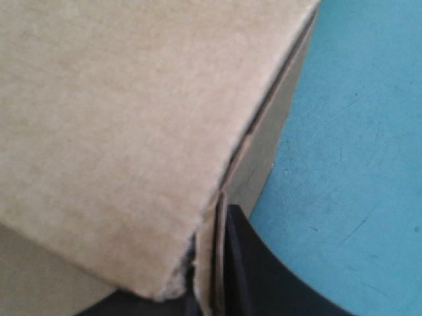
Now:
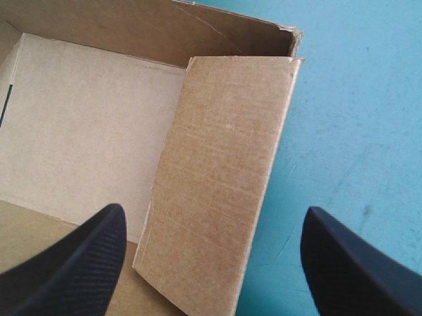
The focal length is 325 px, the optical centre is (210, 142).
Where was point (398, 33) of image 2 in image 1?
out of view
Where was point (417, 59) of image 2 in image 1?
out of view
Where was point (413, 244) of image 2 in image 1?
out of view
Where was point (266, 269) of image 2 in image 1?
[330, 247]
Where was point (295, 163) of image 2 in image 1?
[387, 141]
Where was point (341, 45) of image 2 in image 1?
out of view
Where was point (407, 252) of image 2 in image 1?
out of view
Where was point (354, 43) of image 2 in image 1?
out of view
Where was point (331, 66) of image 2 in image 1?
out of view
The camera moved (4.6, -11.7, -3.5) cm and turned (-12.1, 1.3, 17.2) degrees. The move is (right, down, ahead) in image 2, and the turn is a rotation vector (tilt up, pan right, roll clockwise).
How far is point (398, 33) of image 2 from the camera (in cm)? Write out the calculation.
Match in image 1: out of view, so can't triangulate
Depth by eye ≈ 29.2 cm
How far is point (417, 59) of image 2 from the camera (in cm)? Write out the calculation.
Match in image 1: out of view, so can't triangulate
Depth by eye ≈ 28.9 cm
